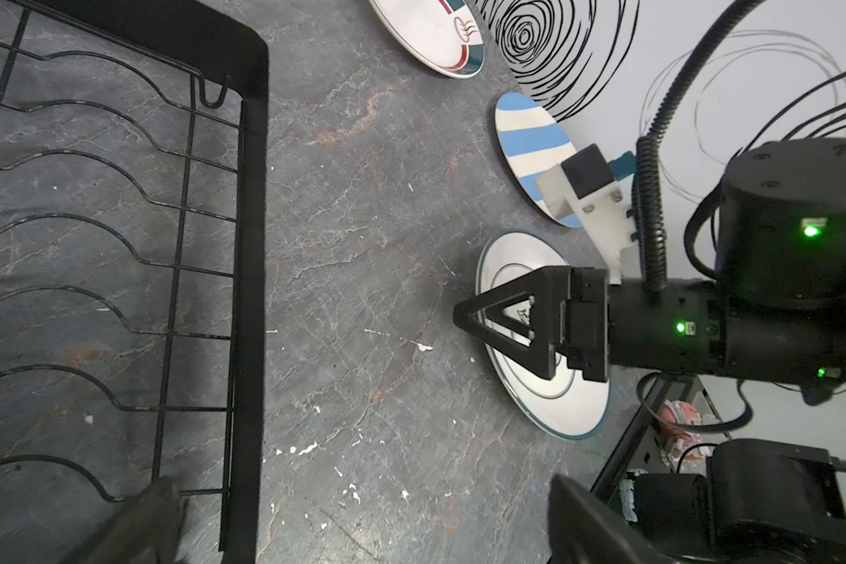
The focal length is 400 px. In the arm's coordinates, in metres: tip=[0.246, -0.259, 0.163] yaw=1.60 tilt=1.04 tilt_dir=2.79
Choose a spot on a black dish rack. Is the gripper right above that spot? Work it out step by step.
Black dish rack: pixel (33, 157)
Spot straight below the gripper: (248, 491)
Error right in the image ≈ -0.114 m
Error up in the image ≈ 0.141 m
Image right, in the arm's axes = (cos(yaw), sin(yaw)) = (cos(1.60), sin(1.60)) = (-0.029, 1.000)
Image up, in the arm's axes = (-sin(yaw), cos(yaw)) = (-1.000, -0.029)
Move = error right * image right + error up * image up = -0.114 * (-0.029, 1.000) + 0.141 * (-1.000, -0.029) = (-0.138, -0.118) m
New position = tip + move = (0.246, -0.259) + (-0.138, -0.118) = (0.108, -0.377) m
Length of the move = sqrt((-0.138)^2 + (-0.118)^2) = 0.182 m
Lined up (within 0.02 m)? 0.182 >= 0.02, so no
